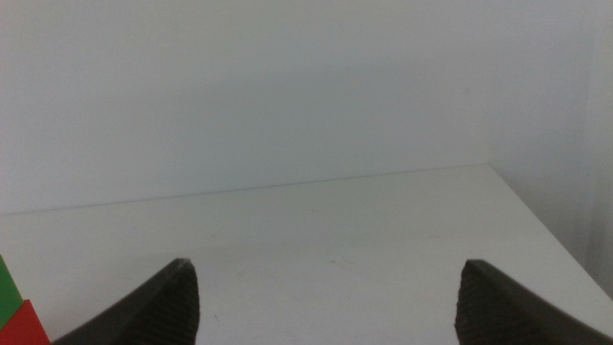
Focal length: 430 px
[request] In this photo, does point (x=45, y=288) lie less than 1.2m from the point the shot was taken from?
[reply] Yes.
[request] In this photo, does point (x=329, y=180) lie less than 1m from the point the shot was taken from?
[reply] Yes.
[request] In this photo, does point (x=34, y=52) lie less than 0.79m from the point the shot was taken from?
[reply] Yes.
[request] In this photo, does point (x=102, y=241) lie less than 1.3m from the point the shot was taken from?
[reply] Yes.
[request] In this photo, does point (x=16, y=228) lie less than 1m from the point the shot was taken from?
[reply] Yes.
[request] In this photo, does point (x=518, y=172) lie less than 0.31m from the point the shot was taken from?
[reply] No.
